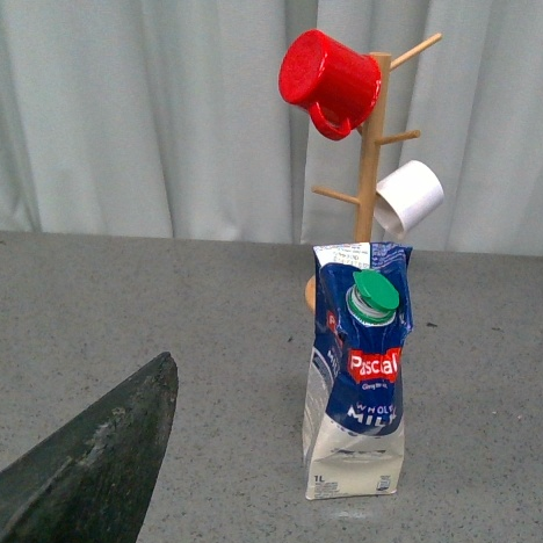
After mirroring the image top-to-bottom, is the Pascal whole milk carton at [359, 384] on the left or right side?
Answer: Right.
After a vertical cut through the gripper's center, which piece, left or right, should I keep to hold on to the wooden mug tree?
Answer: Right.
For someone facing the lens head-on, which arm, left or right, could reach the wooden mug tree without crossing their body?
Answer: Left.
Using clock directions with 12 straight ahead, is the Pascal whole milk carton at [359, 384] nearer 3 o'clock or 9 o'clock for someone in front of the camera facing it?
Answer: 9 o'clock.
